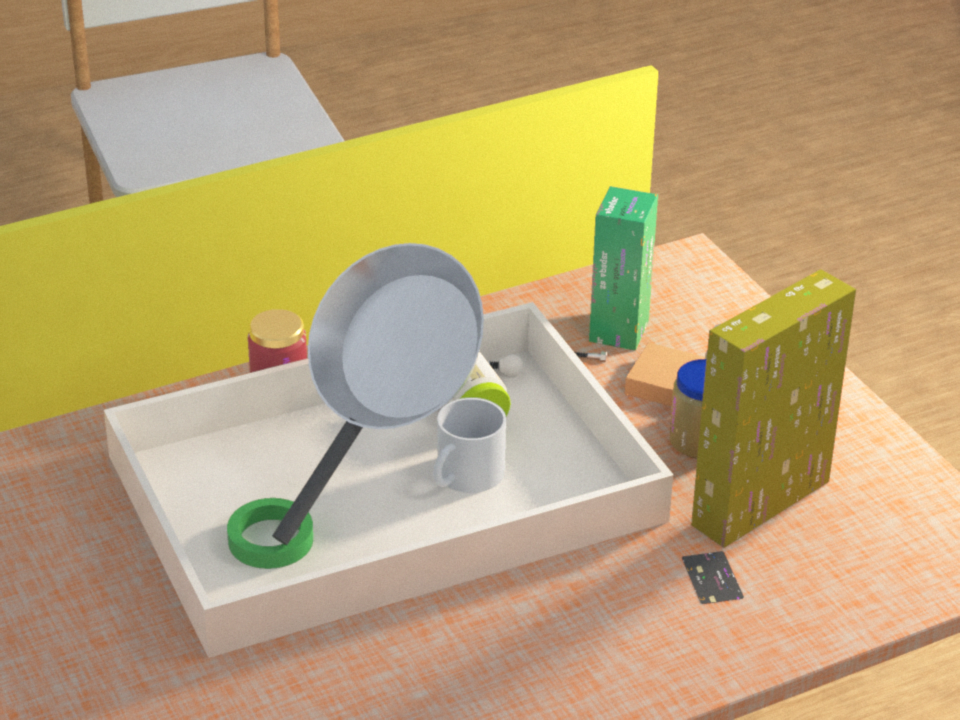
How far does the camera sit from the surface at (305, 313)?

about 3.17 metres

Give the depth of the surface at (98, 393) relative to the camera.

about 3.07 metres

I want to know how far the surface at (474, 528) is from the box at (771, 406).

about 0.38 metres

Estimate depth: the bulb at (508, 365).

about 2.90 metres

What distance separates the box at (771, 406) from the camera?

about 2.57 metres

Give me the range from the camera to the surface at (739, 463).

about 2.58 metres

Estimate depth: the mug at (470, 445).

about 2.68 metres

